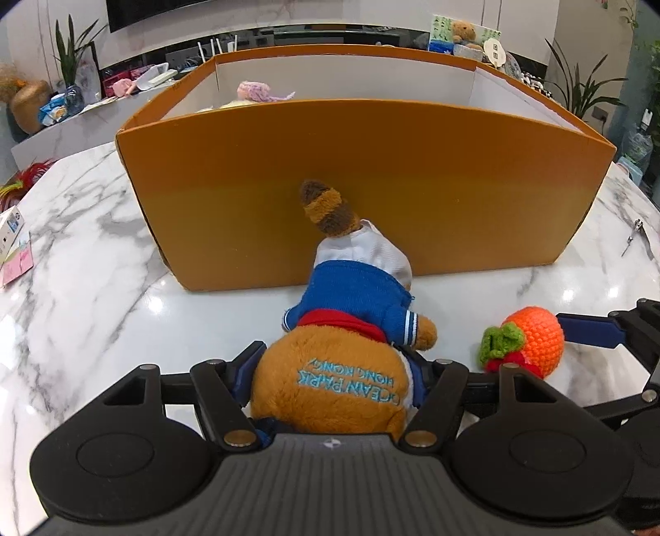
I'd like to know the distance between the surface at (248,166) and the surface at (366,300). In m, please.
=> 0.078
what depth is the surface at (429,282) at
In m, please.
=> 0.201
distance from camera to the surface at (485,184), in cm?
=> 14.6
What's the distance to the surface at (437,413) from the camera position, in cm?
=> 6.9
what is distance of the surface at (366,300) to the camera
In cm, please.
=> 12.3
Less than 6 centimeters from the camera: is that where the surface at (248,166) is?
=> no
